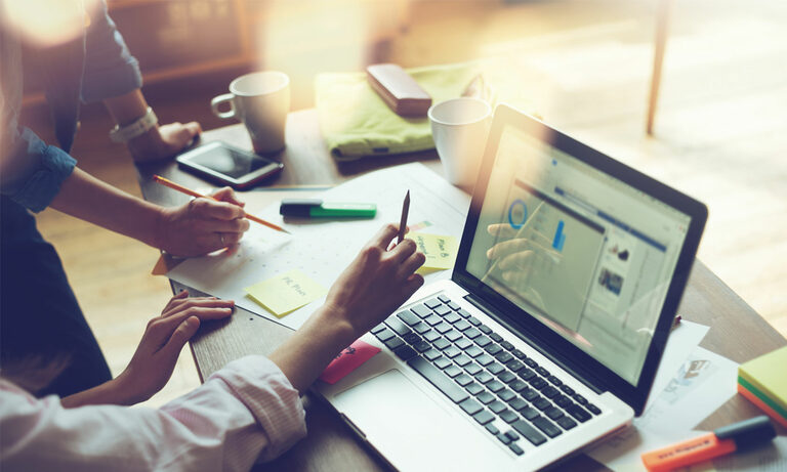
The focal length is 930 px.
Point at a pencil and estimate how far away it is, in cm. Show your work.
Location: (207, 197)
Edges: (153, 176), (289, 232)
Size in the image = sqrt((289 - 153)^2 + (232 - 176)^2) = 147 px
True size: about 17.7 cm
Depth = focal length * true size / size in the image = 930 * 17.7 / 147 = 112.0 cm
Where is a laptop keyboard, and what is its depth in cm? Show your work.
Location: (484, 373)
Edges: (391, 315), (570, 428)
Size in the image = sqrt((570 - 391)^2 + (428 - 315)^2) = 212 px
True size: about 19.8 cm
Depth = focal length * true size / size in the image = 930 * 19.8 / 212 = 86.9 cm
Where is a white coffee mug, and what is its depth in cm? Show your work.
Location: (460, 137)
Edges: (460, 98), (461, 186)
Size in the image = sqrt((461 - 460)^2 + (186 - 98)^2) = 88 px
True size: about 10.8 cm
Depth = focal length * true size / size in the image = 930 * 10.8 / 88 = 114.1 cm
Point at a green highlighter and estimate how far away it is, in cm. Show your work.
Location: (326, 209)
Edges: (279, 207), (376, 211)
Size in the image = sqrt((376 - 279)^2 + (211 - 207)^2) = 97 px
True size: about 11.8 cm
Depth = focal length * true size / size in the image = 930 * 11.8 / 97 = 113.1 cm
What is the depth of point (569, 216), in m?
0.869
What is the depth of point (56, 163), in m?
1.082
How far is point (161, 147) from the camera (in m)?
1.258
